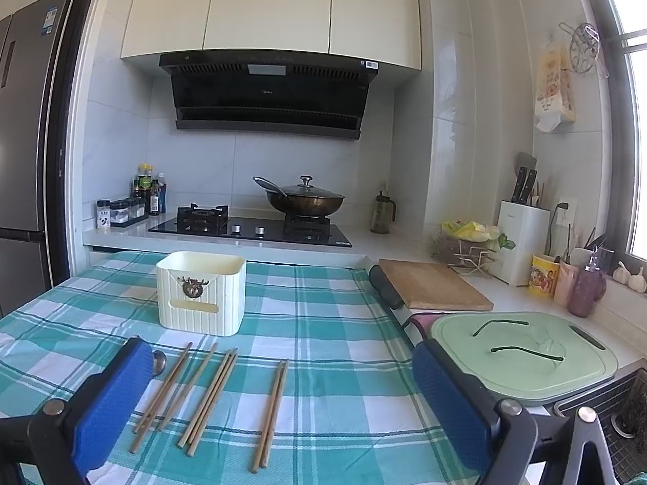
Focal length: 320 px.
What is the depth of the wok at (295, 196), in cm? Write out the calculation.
Real span: about 30.0 cm
Opposite edges: (267, 196), (343, 196)
Span in the image = 343 - 267 = 76 px
Distance from the camera = focal length * real span / span in the image = 320 * 30.0 / 76 = 126.3 cm
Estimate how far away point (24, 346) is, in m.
0.406
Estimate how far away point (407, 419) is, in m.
0.363
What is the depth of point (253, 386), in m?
0.437
